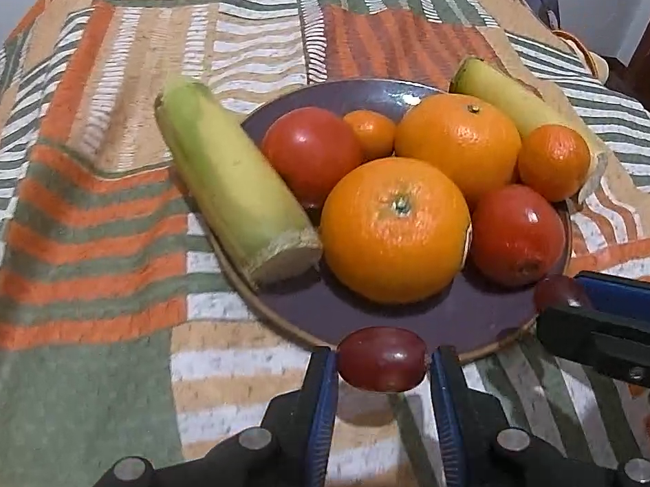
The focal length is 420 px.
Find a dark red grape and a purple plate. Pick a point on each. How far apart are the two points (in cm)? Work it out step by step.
Dark red grape: at (383, 369), depth ≈ 11.6 cm
Purple plate: at (441, 314), depth ≈ 18.8 cm
Difference across the image ≈ 2.6 cm
Depth difference = 18.8 - 11.6 = 7.2 cm
Straight-line distance = sqrt(difference across the image^2 + depth difference^2) = sqrt(2.6^2 + 7.2^2) = 7.7 cm
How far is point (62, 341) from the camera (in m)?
0.148
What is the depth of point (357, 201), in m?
0.165
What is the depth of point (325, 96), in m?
0.253
